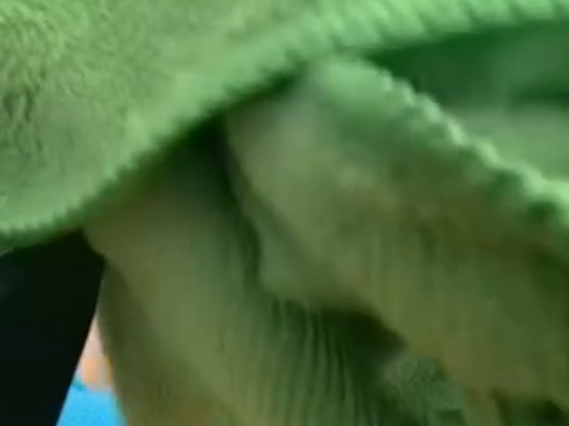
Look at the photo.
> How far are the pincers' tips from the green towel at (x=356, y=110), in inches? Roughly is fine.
2 in.
